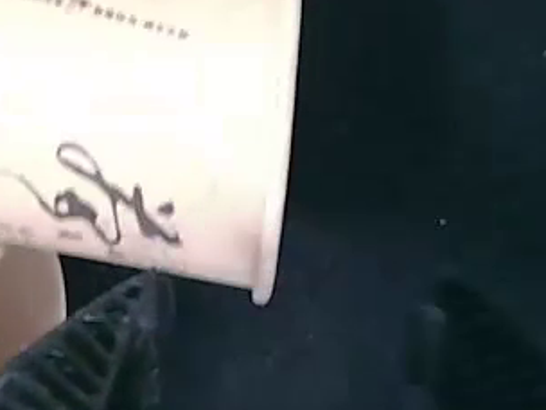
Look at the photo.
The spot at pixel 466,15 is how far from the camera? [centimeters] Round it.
20 cm, roughly.
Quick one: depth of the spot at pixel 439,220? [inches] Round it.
The camera is 9 in from the spot at pixel 439,220.
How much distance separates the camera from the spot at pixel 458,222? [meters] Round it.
Its depth is about 0.22 m.
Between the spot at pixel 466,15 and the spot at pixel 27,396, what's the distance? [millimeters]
Best guess: 143 mm.
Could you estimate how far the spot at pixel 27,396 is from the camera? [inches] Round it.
Estimated at 4 in.
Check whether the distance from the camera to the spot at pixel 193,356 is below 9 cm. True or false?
false
